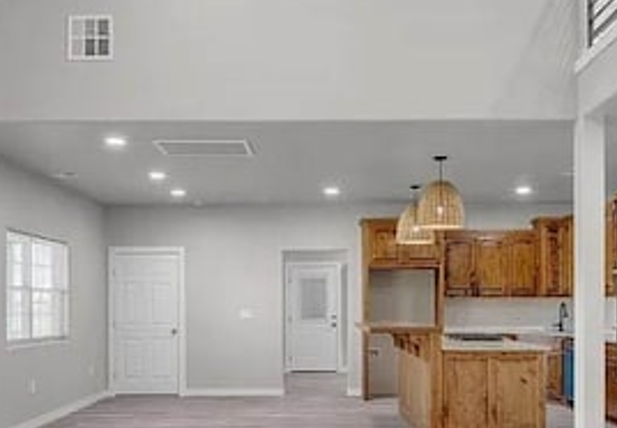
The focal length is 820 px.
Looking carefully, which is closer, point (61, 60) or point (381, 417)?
point (61, 60)

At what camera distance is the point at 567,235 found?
10233 millimetres

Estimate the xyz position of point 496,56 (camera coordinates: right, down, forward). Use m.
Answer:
(1.24, -1.04, 5.75)

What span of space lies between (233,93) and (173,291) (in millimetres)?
5333

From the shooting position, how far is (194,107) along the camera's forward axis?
18.5 feet

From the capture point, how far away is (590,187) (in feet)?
19.2

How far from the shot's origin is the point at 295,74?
18.6 feet

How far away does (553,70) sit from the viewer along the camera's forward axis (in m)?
5.80

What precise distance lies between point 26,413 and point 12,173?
87.7 inches

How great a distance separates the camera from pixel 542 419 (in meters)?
6.64

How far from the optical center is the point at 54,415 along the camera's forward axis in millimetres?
8207

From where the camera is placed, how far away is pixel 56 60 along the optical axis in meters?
5.62

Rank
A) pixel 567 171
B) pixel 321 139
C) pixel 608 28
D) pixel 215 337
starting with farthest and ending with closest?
pixel 215 337 → pixel 567 171 → pixel 321 139 → pixel 608 28

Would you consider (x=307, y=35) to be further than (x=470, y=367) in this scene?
No

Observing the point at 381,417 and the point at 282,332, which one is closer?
the point at 381,417

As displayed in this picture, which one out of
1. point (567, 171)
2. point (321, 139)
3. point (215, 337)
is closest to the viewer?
point (321, 139)

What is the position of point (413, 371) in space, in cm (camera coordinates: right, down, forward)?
(98, 151, 783)

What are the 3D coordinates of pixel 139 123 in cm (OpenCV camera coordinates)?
(-118, -62, 570)

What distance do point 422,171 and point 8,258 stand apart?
3.96 metres

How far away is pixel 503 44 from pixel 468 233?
16.3 feet

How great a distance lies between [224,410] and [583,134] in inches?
197

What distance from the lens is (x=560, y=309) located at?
1049 cm

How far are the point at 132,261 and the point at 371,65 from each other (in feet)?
19.0
